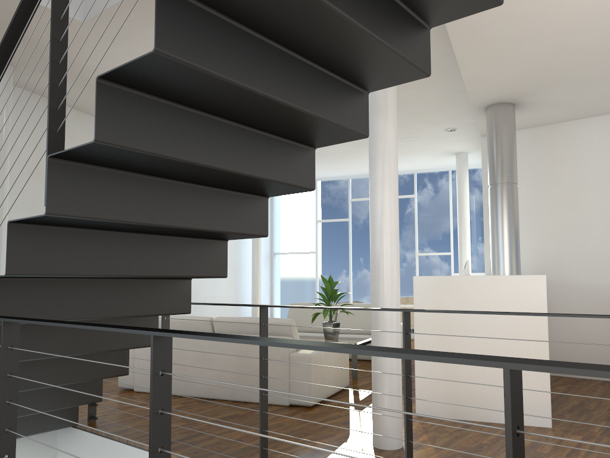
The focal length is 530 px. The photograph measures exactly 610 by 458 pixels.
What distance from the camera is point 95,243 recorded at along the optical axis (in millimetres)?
1847

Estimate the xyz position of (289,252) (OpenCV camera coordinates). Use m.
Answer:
(-0.24, 0.15, 8.43)

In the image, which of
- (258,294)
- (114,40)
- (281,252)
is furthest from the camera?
(281,252)

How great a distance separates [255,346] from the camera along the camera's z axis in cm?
357

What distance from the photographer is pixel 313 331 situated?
6.22m

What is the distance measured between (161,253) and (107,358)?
0.91 m

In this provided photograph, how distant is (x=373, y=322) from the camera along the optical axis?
264 cm

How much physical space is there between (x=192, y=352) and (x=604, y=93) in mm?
3568

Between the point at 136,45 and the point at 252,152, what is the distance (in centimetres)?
226

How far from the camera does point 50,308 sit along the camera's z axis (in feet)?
6.43

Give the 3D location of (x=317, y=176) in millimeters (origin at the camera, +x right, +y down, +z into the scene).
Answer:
(183, -999, 7927)

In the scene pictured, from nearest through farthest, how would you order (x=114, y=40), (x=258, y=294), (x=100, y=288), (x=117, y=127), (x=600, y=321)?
(x=117, y=127) → (x=100, y=288) → (x=114, y=40) → (x=600, y=321) → (x=258, y=294)

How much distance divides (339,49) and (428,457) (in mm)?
1846

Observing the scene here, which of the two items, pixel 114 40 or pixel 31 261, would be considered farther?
pixel 114 40

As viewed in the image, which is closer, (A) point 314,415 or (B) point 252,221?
(B) point 252,221

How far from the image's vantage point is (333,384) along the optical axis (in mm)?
3742

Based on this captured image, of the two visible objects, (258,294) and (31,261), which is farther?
(258,294)

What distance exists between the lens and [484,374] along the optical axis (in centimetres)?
307

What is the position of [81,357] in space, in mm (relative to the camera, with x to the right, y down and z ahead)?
(-1079, 554, 2555)

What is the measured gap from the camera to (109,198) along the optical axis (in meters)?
1.63

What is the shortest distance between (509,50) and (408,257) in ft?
15.6

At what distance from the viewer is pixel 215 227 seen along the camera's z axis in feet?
6.46

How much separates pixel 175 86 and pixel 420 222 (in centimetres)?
661
